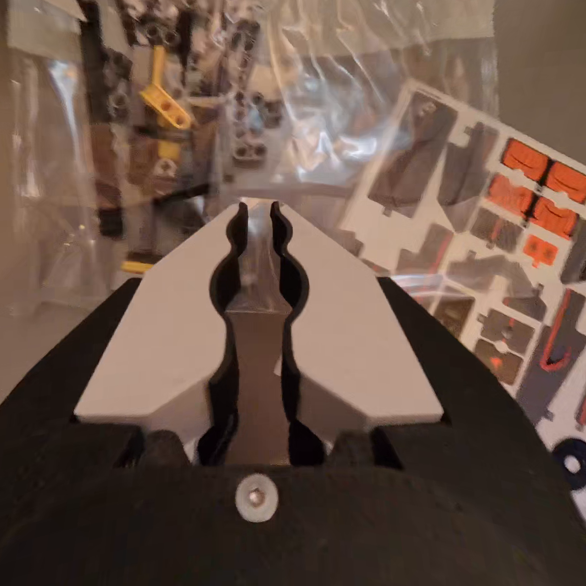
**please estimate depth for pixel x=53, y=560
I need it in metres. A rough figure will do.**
Pixel x=53, y=560 sits about 0.05 metres away.

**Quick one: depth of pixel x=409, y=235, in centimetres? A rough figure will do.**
I'd estimate 17 centimetres.

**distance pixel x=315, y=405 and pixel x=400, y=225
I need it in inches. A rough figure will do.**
I'd say 5 inches.

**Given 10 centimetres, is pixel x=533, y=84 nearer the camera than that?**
nope

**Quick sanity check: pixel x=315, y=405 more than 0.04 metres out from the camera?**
yep

